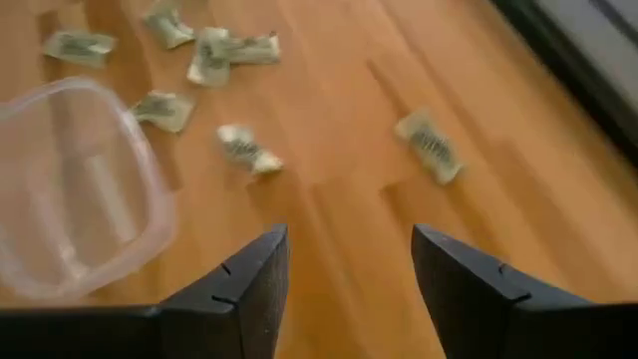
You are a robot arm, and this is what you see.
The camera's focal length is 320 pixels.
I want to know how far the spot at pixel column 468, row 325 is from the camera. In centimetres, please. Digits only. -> 7.3
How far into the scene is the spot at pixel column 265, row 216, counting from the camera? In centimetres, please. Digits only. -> 23.9
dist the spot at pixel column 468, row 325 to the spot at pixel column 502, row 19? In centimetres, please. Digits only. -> 32.1
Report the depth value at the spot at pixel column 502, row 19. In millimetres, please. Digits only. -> 299
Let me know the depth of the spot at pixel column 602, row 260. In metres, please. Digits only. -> 0.223
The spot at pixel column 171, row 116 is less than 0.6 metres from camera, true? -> yep
